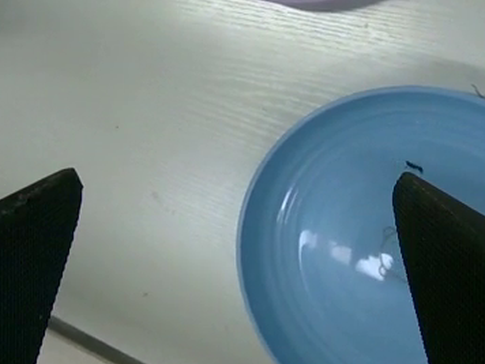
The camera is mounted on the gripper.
Input: With the gripper held still, toward which side of the image should the blue plate near (x=320, y=267) be moved to come in line with it?
Output: Left.
Input: After the gripper moves 3 centimeters in its pointing direction, are the fingertips short of the point level with the blue plate near (x=320, y=267)? Reply YES or NO.
Output: YES.
